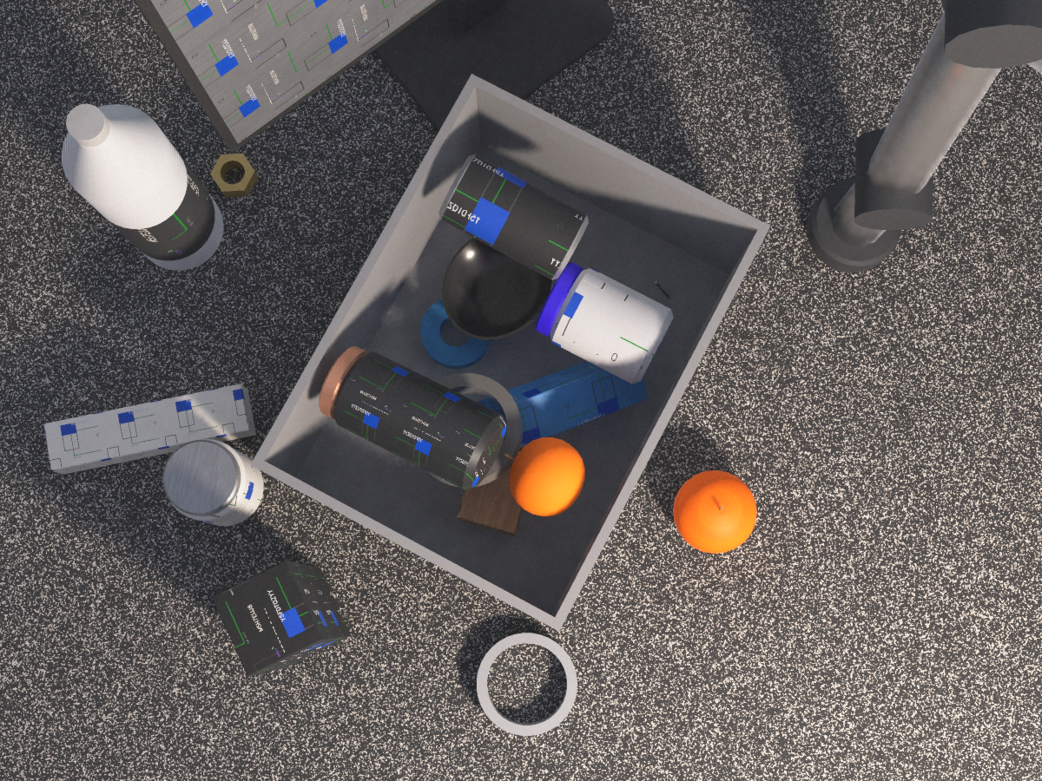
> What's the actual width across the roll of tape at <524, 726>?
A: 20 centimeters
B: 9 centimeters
B
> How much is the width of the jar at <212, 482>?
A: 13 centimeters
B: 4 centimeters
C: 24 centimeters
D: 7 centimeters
D
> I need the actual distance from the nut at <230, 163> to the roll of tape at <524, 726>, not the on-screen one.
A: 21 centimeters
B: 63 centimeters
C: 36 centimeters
B
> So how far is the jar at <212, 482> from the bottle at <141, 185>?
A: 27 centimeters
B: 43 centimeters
A
